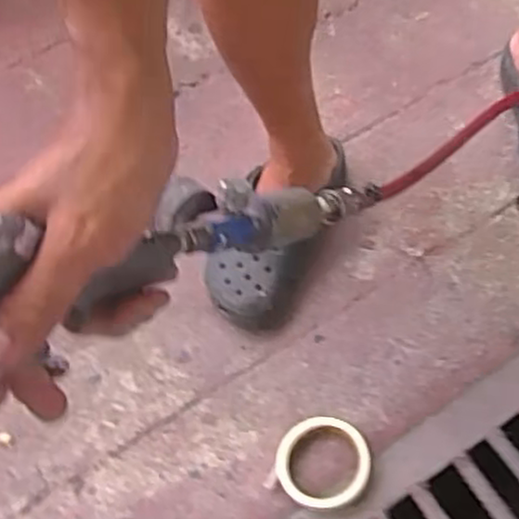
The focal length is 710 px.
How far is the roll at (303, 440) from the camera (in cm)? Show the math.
Edges: (272, 466), (373, 466)
True span: about 10.4 cm
Span in pixels = 373 - 272 = 101 px
Distance = focal length * true span / span in pixels = 710 * 10.4 / 101 = 73.1 cm
